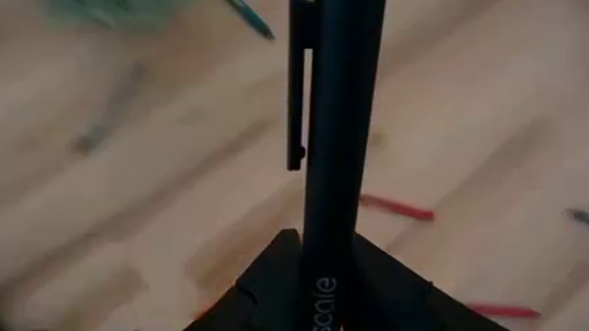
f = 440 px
The estimated depth of the barrel at [325, 303] from the camera is 8.7 cm.
The surface at [4, 262] appears at a camera distance of 32.5 cm.
In camera coordinates, the black pen at [338, 91] has a depth of 7.3 cm.
